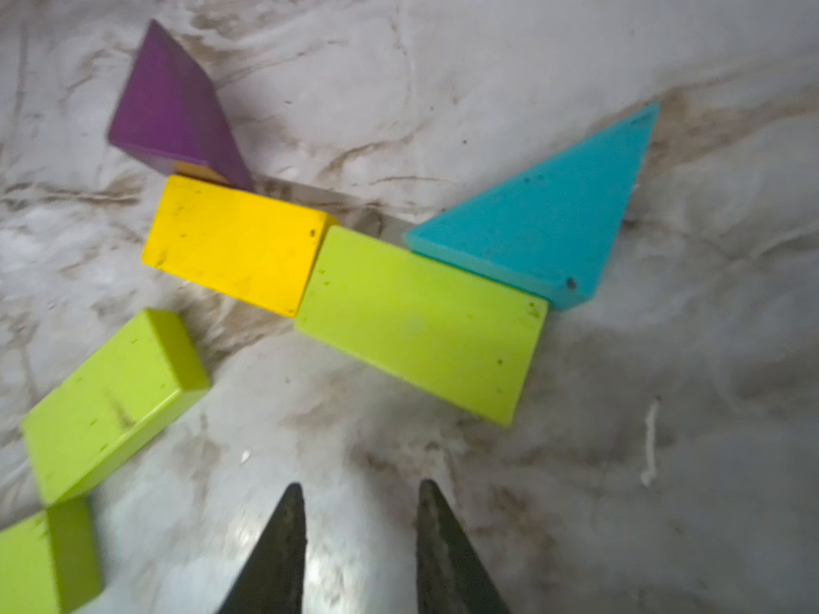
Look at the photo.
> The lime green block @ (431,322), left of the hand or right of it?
right
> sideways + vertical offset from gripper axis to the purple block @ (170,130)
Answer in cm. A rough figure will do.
6 cm left, 7 cm up
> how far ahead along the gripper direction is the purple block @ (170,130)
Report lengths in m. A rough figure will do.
roughly 0.06 m
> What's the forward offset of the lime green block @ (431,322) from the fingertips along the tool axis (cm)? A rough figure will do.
roughly 2 cm
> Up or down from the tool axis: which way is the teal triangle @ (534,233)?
up
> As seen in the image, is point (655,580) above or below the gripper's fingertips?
below
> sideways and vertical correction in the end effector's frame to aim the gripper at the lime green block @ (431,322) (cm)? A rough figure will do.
2 cm right, 3 cm up
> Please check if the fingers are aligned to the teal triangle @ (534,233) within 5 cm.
no
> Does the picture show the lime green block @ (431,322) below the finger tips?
no
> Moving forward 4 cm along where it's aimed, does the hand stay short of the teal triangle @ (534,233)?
no
